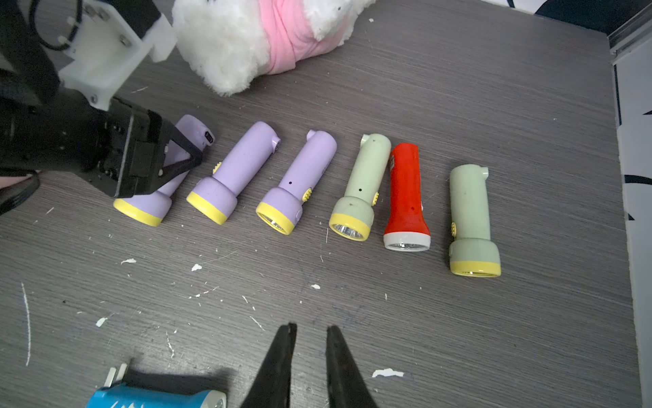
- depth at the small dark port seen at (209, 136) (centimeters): 28.2
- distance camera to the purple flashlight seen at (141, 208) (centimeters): 23.7
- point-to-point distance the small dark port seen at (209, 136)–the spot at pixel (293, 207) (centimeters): 14.2
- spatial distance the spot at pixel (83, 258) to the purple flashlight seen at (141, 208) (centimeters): 9.7
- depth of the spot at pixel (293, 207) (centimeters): 23.7
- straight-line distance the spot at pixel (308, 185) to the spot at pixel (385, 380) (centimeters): 20.8
